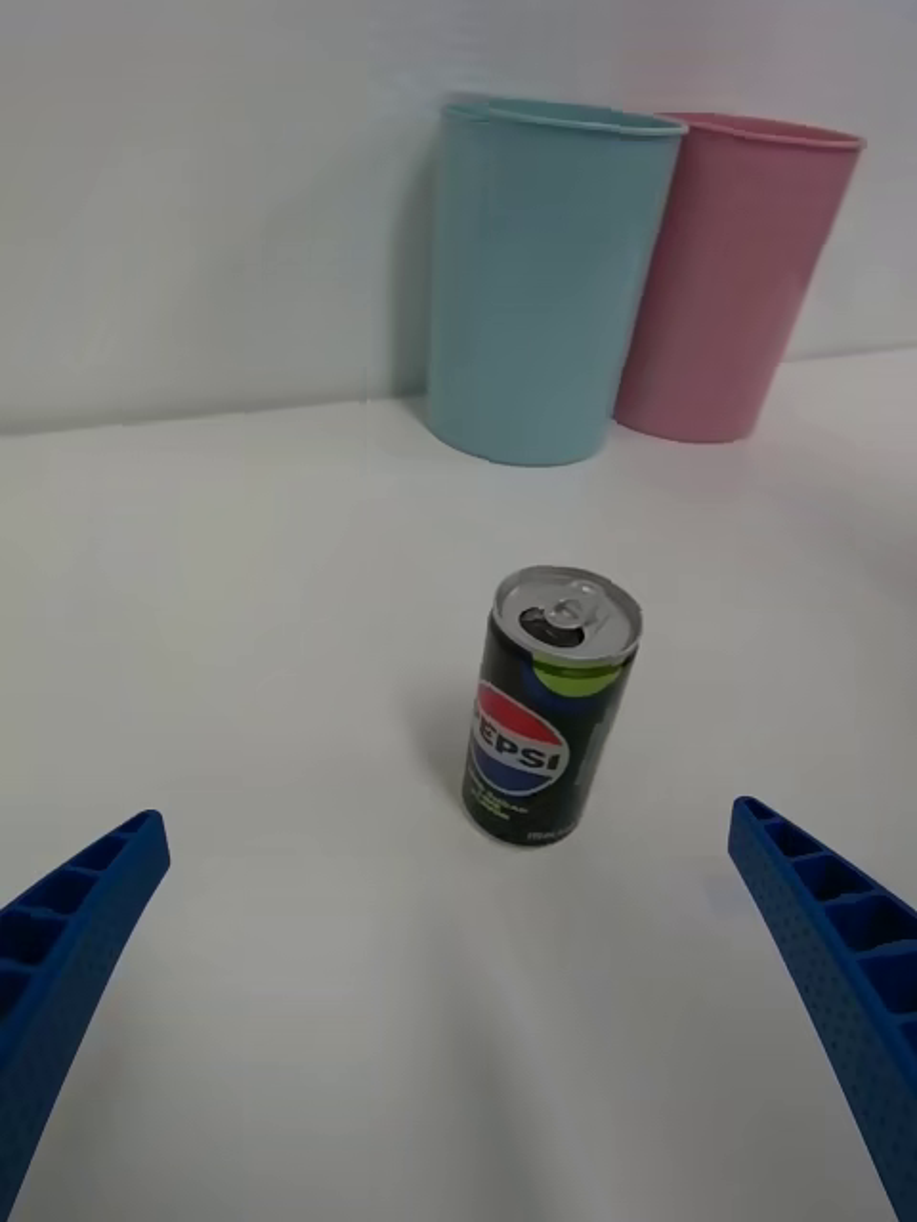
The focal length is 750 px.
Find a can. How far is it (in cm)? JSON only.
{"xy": [554, 669], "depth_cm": 24.3}
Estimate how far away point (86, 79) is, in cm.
44.5
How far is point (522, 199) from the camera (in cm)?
46.0
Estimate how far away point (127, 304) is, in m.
0.523
